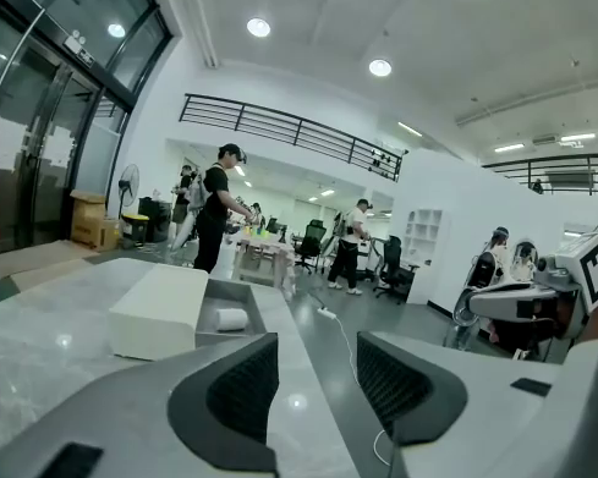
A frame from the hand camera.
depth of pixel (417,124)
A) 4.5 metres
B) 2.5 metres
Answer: A) 4.5 metres
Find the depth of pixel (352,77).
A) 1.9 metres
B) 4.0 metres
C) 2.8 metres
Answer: B) 4.0 metres
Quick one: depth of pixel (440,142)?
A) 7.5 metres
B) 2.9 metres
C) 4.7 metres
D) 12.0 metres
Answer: C) 4.7 metres
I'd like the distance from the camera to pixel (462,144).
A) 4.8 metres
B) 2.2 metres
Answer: A) 4.8 metres
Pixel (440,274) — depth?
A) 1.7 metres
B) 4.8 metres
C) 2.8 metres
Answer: C) 2.8 metres
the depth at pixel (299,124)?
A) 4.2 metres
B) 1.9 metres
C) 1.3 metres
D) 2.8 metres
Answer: A) 4.2 metres
